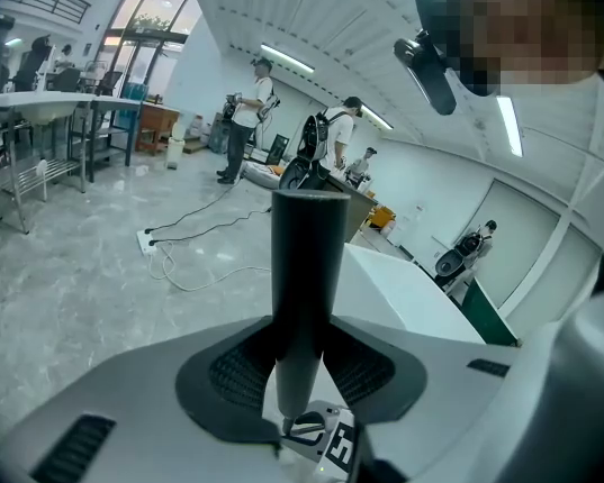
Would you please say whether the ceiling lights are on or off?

They are on

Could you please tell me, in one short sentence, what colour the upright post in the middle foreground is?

The upright post is black.

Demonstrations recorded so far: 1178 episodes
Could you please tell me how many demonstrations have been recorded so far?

1178 episodes

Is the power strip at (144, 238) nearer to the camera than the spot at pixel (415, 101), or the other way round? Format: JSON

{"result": "power strip at (144, 238)"}

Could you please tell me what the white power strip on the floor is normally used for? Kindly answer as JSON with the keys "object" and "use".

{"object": "power strip", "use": "supplying electricity to several plugged-in devices"}

